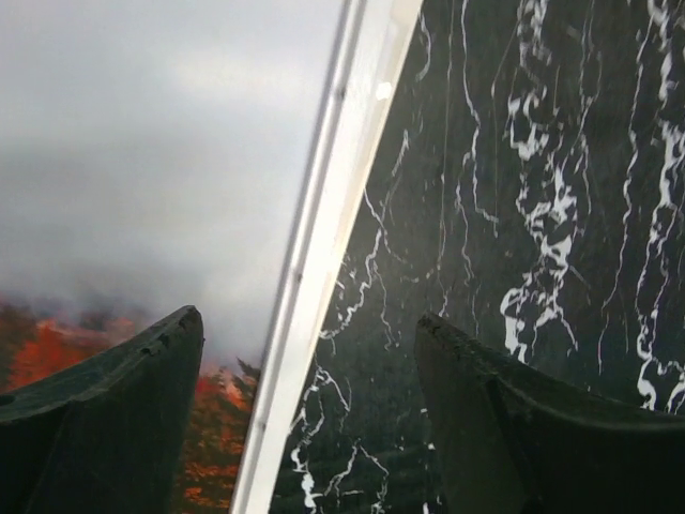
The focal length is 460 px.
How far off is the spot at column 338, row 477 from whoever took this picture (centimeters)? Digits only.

33.0

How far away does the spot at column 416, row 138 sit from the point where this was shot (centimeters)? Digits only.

28.7

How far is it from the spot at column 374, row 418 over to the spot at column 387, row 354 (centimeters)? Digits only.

4.9

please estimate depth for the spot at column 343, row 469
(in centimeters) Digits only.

33.0

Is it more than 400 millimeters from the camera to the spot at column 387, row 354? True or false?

False

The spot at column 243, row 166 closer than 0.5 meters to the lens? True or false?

True

